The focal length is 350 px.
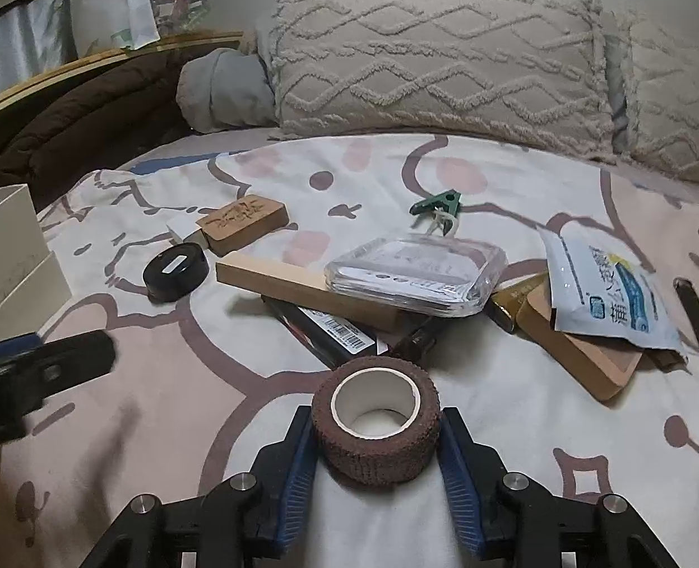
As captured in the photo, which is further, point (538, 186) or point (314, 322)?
point (538, 186)

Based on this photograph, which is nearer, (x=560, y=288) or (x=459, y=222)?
(x=560, y=288)

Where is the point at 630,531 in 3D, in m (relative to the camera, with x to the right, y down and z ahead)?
(0.061, 0.052, 0.041)

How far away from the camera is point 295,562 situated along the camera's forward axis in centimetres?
7.9

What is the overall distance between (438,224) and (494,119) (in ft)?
1.395

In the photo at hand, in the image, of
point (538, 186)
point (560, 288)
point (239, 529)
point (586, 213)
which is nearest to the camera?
point (239, 529)

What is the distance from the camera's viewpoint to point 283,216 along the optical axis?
268 mm

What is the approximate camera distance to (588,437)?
98 mm

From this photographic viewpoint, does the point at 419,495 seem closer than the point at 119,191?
Yes

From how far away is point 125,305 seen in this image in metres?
0.215

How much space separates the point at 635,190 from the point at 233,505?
382 millimetres

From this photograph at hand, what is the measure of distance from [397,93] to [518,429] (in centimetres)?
59.1

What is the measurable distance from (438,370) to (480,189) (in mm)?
188

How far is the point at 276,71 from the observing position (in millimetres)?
622

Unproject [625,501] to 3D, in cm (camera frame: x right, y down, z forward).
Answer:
(6.6, 5.0, 5.0)

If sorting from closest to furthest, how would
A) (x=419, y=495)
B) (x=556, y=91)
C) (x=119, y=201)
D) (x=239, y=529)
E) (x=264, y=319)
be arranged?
(x=239, y=529)
(x=419, y=495)
(x=264, y=319)
(x=119, y=201)
(x=556, y=91)

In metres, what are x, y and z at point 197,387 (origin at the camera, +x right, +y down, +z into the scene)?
(-0.071, 0.045, 0.143)

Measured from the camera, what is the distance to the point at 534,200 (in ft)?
0.815

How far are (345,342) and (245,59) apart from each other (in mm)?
824

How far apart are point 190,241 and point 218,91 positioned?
2.066 feet

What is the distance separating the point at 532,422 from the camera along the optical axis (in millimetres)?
108

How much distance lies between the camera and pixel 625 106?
1.458ft

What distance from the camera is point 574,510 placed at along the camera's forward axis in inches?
2.23
